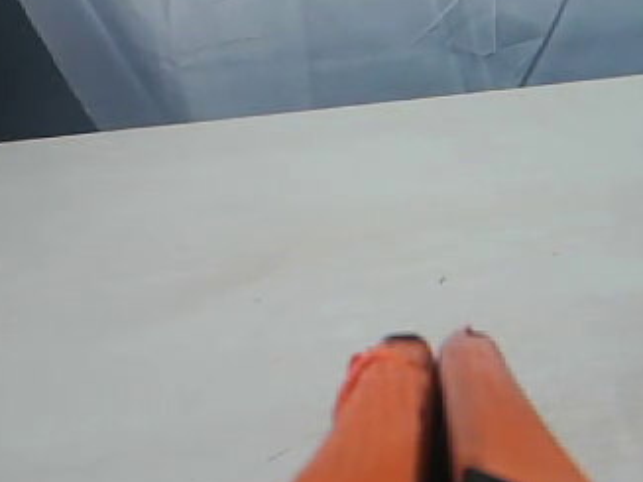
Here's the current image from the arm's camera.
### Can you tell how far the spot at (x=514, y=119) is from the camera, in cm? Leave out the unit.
65.6

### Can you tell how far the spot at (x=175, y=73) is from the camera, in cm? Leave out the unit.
79.6

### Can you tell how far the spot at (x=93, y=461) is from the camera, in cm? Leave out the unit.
42.8

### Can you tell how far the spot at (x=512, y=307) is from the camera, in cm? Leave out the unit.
47.7

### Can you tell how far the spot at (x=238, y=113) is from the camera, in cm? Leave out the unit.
80.5

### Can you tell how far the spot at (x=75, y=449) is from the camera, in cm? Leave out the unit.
43.6

